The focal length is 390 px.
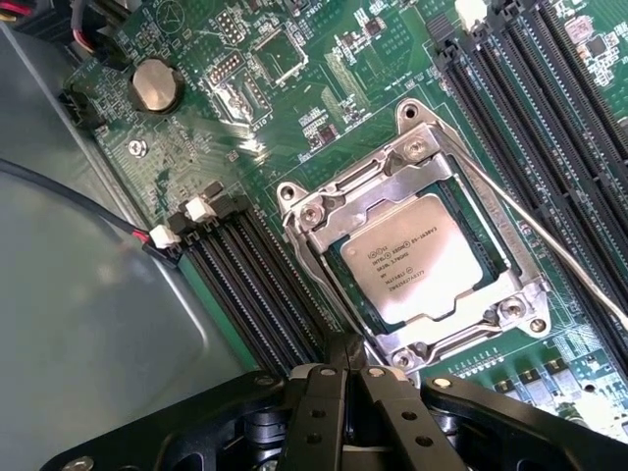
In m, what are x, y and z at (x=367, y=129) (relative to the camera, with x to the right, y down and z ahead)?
(0.020, -0.042, 0.146)

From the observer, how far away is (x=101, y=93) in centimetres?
16.7

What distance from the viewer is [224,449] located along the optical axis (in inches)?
3.42

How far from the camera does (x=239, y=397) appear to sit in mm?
91

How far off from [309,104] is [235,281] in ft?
0.262

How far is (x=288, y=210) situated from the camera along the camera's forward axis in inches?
6.13

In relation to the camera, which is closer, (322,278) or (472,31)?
(472,31)

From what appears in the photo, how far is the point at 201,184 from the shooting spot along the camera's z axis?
0.166 metres

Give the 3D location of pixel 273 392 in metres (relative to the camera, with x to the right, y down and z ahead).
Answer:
(-0.010, 0.037, 0.094)

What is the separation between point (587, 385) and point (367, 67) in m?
0.147

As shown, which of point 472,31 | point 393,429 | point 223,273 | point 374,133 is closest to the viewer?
point 393,429

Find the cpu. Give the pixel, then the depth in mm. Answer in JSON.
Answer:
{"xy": [417, 263], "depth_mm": 144}

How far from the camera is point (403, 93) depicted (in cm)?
14.1

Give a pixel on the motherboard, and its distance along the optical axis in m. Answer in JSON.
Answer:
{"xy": [178, 158], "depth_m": 0.165}

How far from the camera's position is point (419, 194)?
14.0cm

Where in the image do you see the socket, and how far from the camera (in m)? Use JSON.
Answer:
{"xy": [314, 210], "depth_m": 0.151}

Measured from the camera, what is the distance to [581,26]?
12.4cm

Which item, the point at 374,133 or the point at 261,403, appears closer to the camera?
the point at 261,403

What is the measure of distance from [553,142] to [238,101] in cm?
11.7

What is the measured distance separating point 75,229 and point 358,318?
0.373ft
